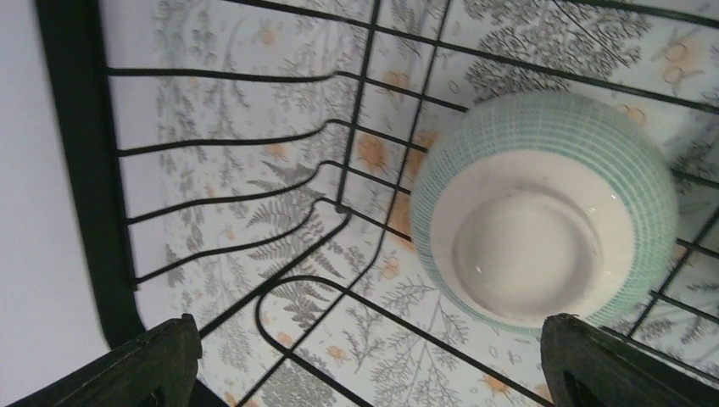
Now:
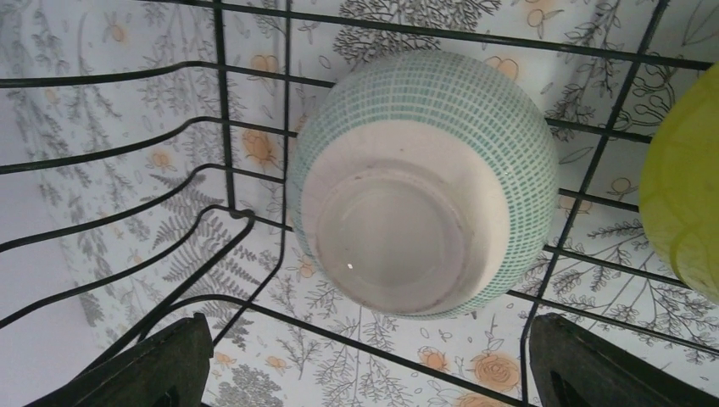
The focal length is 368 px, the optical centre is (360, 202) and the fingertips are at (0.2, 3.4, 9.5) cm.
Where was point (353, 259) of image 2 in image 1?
[484, 266]
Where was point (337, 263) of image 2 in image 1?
[466, 267]
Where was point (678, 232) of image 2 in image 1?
out of view
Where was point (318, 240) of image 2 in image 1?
[455, 243]
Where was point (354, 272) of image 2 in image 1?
[482, 277]
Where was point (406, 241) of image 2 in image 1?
[538, 257]
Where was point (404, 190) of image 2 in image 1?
[546, 213]
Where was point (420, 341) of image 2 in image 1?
[487, 358]
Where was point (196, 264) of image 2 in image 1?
[283, 248]
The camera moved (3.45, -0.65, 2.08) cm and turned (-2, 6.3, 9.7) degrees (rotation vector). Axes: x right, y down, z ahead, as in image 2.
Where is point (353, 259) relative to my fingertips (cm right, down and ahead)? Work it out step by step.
Same point in image 1: (484, 266)
Lens distortion: small
With the camera's turn undone = (484, 266) rotated by (2, -6.3, -9.7) degrees = (448, 233)
Shift in x = 448 − 353 = 95 px
Pixels from centre = 448 − 360 = 88 px
Depth = (focal length × move right − pixels from centre × move ahead) / shift = (368 × 3.45 − 88 × 2.08) / 95 = (1269.6 − 183.04) / 95 = 1086.56 / 95 = 11.4 cm
Right of the camera = (x − centre x) × depth / focal length = (353 − 360) × 11.4 / 368 = -0.2 cm
Down from the camera = (y − centre y) × depth / focal length = (259 − 202) × 11.4 / 368 = 1.8 cm
From the fingertips = (right, down, depth) − fingertips = (-0.2, 1.8, 11.4) − (0.2, 3.4, 9.5) = (-0.4, -1.6, 1.9) cm
Between the fingers? no
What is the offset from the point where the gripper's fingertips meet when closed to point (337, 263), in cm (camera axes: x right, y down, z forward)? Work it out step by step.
Same point in image 1: (466, 267)
Lens distortion: small
With the camera's turn undone = (466, 267) rotated by (2, -6.3, -9.7) degrees = (431, 238)
Shift in x = 431 − 337 = 94 px
Pixels from centre = 431 − 360 = 71 px
Depth = (focal length × move right − pixels from centre × move ahead) / shift = (368 × 3.45 − 71 × 2.08) / 94 = (1269.6 − 147.68) / 94 = 1121.92 / 94 = 11.9 cm
Right of the camera = (x − centre x) × depth / focal length = (337 − 360) × 11.9 / 368 = -0.7 cm
Down from the camera = (y − centre y) × depth / focal length = (263 − 202) × 11.9 / 368 = 2.0 cm
From the fingertips = (right, down, depth) − fingertips = (-0.7, 2.0, 11.9) − (0.2, 3.4, 9.5) = (-0.9, -1.4, 2.4) cm
Between the fingers? no
